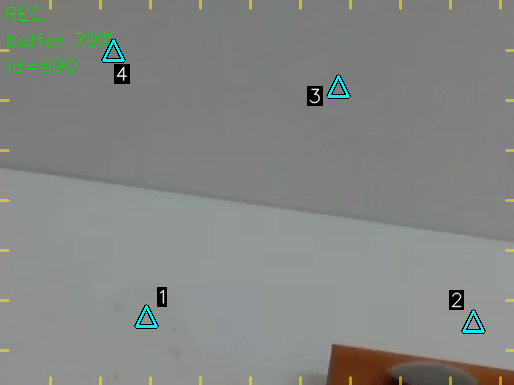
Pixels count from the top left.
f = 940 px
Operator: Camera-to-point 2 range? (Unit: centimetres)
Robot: 36
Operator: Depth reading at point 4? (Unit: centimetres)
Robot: 42
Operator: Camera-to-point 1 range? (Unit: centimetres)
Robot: 34
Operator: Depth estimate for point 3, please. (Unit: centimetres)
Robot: 41
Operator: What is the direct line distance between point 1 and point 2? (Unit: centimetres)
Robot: 12
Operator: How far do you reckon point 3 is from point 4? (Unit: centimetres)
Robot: 10
